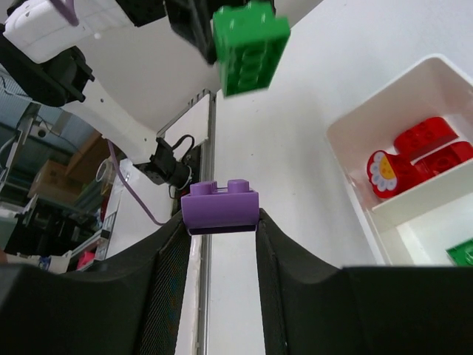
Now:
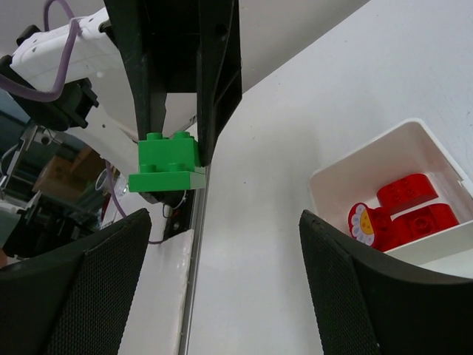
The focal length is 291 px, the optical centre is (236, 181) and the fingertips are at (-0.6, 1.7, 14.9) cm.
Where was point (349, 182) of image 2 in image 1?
[366, 131]
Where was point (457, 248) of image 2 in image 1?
out of view
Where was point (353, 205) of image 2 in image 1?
[371, 155]
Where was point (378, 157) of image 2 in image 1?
[395, 102]
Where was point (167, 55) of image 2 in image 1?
out of view
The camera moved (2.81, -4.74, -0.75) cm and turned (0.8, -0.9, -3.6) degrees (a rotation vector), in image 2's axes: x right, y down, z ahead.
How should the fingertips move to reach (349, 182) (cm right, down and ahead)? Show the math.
Match in image 1: (366, 131)
Lens distortion: small
With the camera's turn undone = (366, 131) rotated by (-0.8, 0.9, 3.6) degrees = (374, 143)
Parallax in y = 143 − 182 = -39 px
Pixels from centre = 143 − 181 = -38 px
Depth = (focal length × move down − pixels from centre × move ahead) ÷ parallax = (291 × (-4.74) − (-38) × (-0.75)) ÷ (-39) = (-1379.34 − 28.5) ÷ (-39) = -1407.84 ÷ (-39) = 36.1 cm
Right of the camera = (x − centre x) × depth ÷ focal length = (349 − 236) × 36.1 ÷ 291 = 14.0 cm
Down from the camera = (y − centre y) × depth ÷ focal length = (182 − 181) × 36.1 ÷ 291 = 0.1 cm
From the fingertips = (right, down, depth) − fingertips = (14.0, 0.1, 36.1) − (-0.6, 1.7, 14.9) = (14.6, -1.6, 21.2) cm
If I closed now, would that point be between the fingertips? no
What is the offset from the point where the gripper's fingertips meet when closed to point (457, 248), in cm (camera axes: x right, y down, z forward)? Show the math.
Match in image 1: out of view, so can't triangulate
Estimated depth ≈ 28.6 cm
Right of the camera ≈ 22.0 cm
Down from the camera ≈ 6.6 cm
From the fingertips = (right, down, depth) − fingertips = (22.0, 6.6, 28.6) − (-0.6, 1.7, 14.9) = (22.6, 4.9, 13.7) cm
If I closed now, would that point be between the fingertips? no
